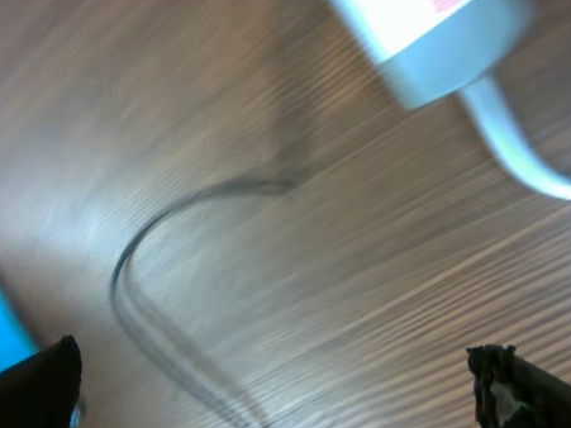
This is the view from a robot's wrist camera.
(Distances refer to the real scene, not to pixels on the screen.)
The vector from the spot at pixel (541, 132) to the spot at pixel (384, 419) has a length of 8.2 inches.
Comparing the spot at pixel (541, 132) with the spot at pixel (384, 419), the nearer to the camera is the spot at pixel (541, 132).
Comparing the spot at pixel (551, 110) and the spot at pixel (106, 281), the more distant object is the spot at pixel (106, 281).
Relative to the camera, the spot at pixel (534, 310) sits at a depth of 9.8 inches.
The spot at pixel (252, 239) sits 10.6 inches from the camera.
